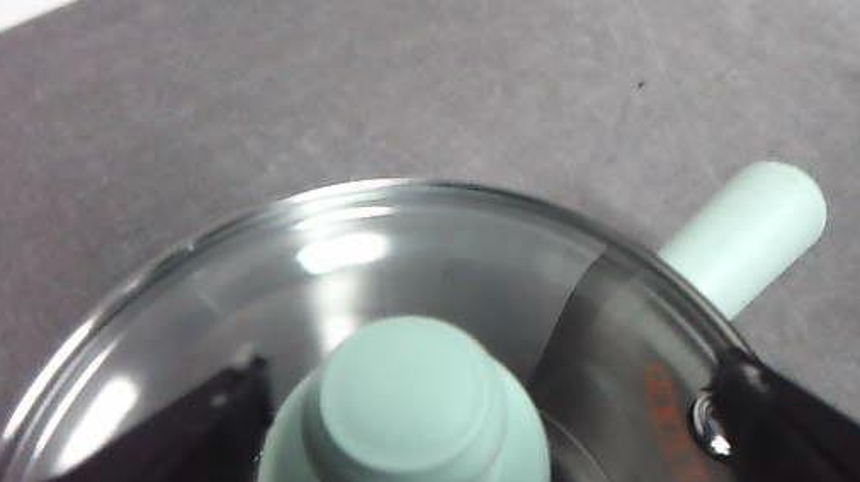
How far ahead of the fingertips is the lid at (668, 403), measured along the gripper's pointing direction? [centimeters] 3.3 cm in the pointing direction.
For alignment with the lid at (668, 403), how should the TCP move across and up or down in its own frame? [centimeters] Go 3.6 cm to the right and 2.9 cm down.
